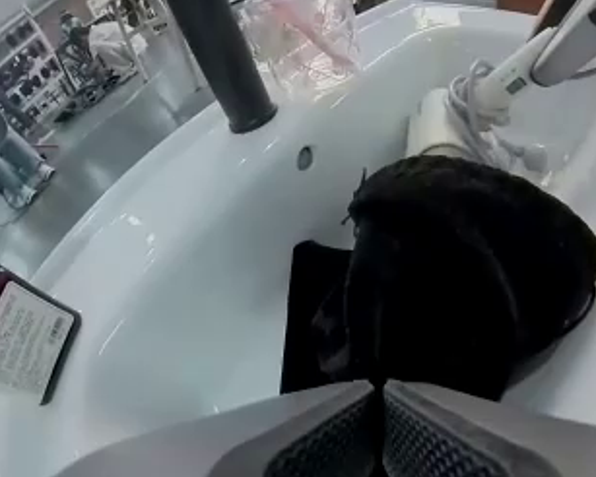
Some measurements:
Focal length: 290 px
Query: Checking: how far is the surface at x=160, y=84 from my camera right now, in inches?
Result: 85.0 inches
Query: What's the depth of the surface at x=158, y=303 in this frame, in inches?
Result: 7.6 inches
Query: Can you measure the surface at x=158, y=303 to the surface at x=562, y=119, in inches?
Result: 17.1 inches
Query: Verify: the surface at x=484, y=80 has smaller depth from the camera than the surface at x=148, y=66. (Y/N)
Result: Y
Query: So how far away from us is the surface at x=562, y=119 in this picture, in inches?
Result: 9.3 inches
